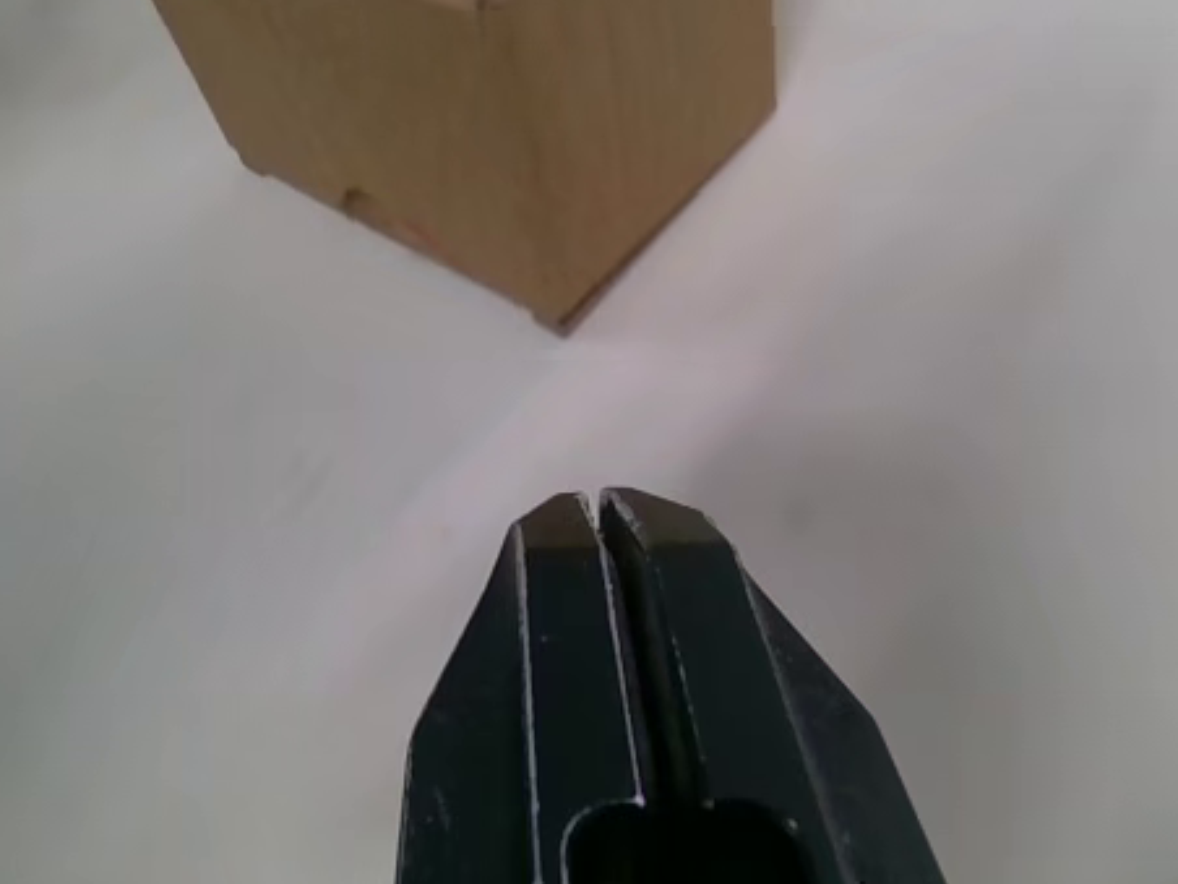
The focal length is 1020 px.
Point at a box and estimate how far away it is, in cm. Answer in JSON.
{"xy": [501, 56], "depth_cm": 14.4}
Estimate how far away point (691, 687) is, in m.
0.065
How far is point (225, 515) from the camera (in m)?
0.184
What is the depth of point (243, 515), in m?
0.183
